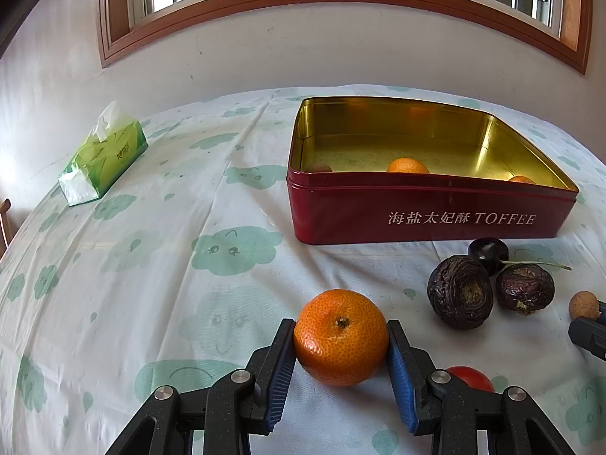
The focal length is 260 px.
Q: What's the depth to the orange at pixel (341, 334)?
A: 0.096 m.
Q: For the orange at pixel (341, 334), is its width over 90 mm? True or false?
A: False.
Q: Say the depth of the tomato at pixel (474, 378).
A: 0.094 m.
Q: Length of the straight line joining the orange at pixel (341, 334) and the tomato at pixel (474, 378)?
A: 0.061 m.
